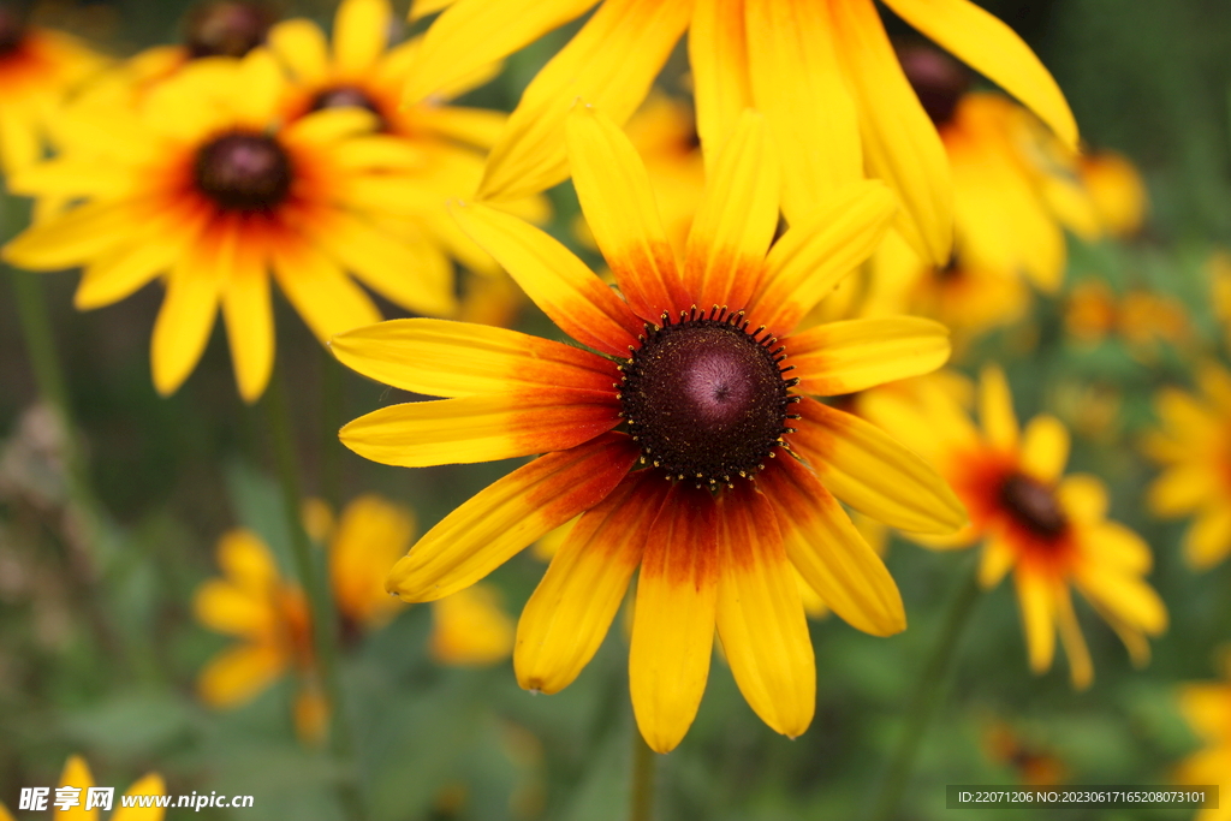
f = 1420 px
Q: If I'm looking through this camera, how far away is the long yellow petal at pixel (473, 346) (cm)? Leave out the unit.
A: 14.9
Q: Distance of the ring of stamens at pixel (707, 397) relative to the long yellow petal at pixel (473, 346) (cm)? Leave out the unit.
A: 2.5
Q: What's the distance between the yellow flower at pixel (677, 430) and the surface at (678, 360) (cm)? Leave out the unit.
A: 0.8
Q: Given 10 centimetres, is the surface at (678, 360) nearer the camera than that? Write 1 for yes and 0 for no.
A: 0
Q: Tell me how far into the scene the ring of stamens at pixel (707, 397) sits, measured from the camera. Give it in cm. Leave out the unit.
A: 15.1
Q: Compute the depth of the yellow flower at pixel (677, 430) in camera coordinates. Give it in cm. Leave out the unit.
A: 15.3
